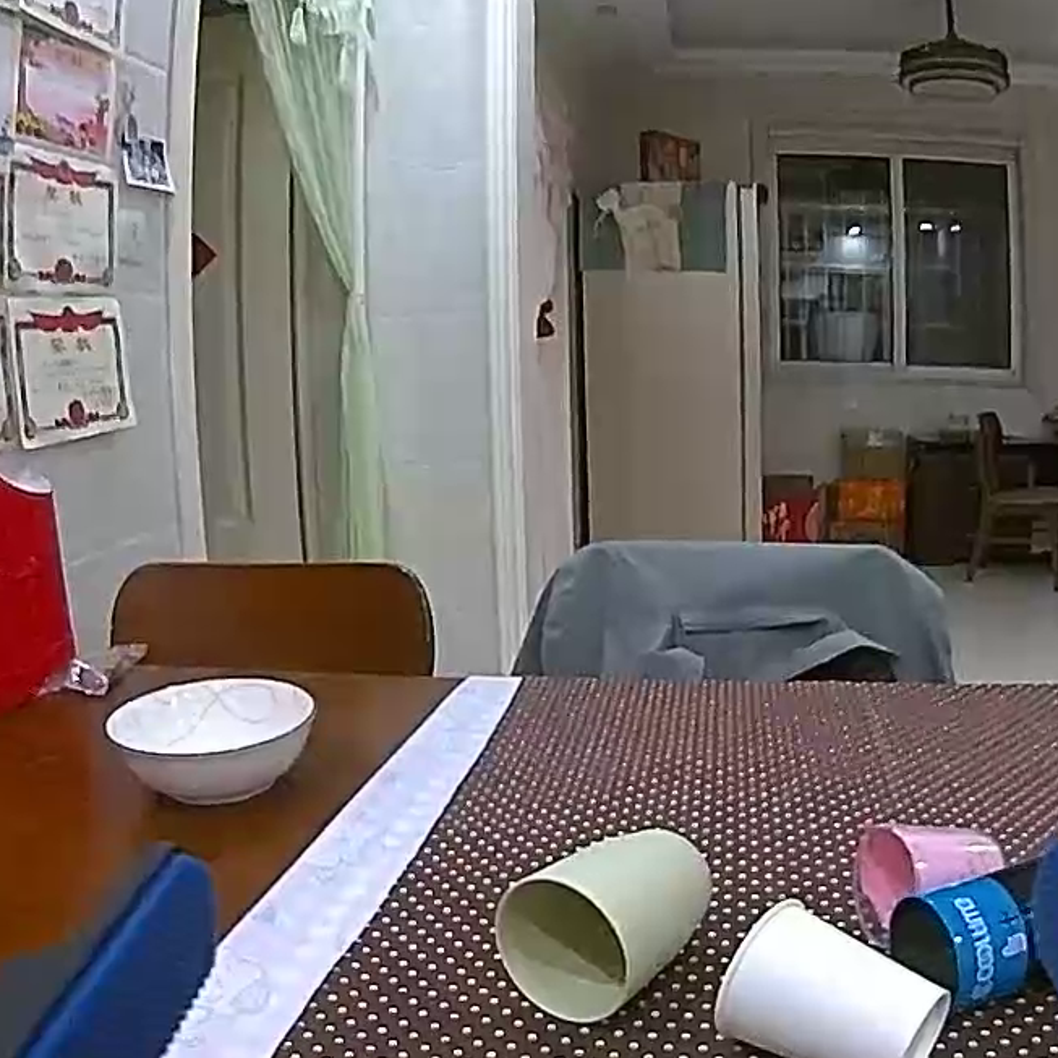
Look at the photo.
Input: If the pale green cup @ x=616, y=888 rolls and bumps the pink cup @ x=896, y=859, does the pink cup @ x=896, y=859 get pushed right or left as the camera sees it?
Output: right
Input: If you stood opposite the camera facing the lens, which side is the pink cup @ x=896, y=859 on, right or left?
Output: left
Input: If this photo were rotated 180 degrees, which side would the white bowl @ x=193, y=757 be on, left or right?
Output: right
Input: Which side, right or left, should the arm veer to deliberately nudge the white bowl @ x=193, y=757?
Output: left
